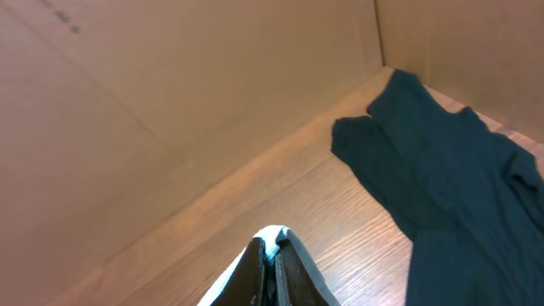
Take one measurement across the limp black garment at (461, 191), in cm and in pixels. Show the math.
Real size ≈ 28.9 cm
Edge pixels: (396, 223), (533, 157)
Size in the image = √((533 - 396)² + (223 - 157)²) = 152 px
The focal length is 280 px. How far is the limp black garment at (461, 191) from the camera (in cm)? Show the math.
Depth = focal length × real size / size in the image = 280 × 28.9 / 152 = 53.2 cm
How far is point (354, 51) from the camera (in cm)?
79.4
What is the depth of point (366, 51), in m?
0.814
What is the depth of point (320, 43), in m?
0.729
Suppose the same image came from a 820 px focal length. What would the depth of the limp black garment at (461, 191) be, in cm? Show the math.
Depth = focal length × real size / size in the image = 820 × 28.9 / 152 = 155.9 cm
